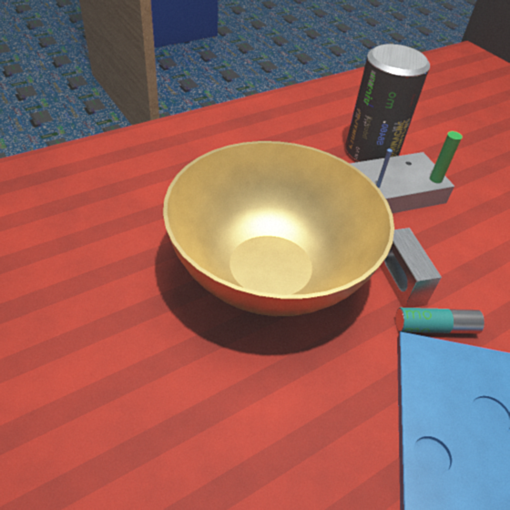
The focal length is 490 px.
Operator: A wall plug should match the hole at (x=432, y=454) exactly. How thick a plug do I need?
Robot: About 0.027 m
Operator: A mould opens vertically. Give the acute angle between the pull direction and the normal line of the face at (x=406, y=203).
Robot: About 90 degrees
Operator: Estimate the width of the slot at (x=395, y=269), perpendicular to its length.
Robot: About 0.020 m
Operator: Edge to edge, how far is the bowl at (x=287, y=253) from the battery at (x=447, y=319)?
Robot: About 0.044 m
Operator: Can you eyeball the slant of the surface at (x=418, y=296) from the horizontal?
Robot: About 90 degrees
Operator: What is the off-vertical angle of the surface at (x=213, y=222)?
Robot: About 43 degrees
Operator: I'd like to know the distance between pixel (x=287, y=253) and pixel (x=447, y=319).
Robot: About 0.155 m
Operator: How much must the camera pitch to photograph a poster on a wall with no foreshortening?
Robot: About 47 degrees
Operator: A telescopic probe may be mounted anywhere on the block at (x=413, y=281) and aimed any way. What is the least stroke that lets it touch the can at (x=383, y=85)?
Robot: About 0.141 m
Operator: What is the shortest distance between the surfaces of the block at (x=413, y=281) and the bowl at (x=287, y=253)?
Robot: About 0.019 m
